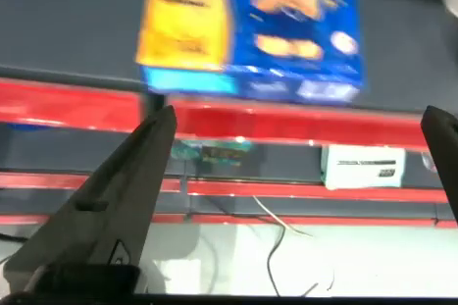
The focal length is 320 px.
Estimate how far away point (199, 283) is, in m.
0.976
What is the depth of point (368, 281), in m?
1.031
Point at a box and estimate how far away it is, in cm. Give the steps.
Position in the image: (250, 35)
Edge pixels: (141, 27), (358, 27)
Size in pixels = 358 − 141 = 217 px
Actual size ≈ 14.8 cm
Distance from the camera = focal length × actual size / size in pixels = 320 × 14.8 / 217 = 21.8 cm
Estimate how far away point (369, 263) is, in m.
1.044
